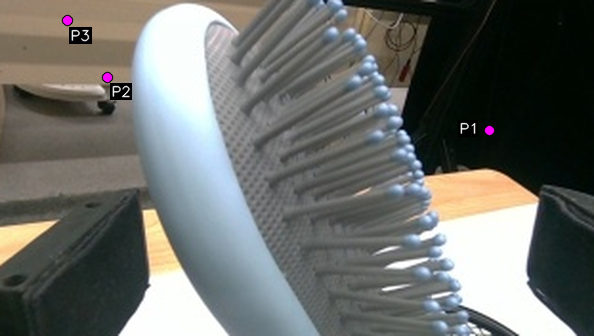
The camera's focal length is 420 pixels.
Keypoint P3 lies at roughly 1.090 metres from the camera.
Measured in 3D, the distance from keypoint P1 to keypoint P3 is 1.337 metres.
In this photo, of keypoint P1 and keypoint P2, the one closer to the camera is keypoint P2.
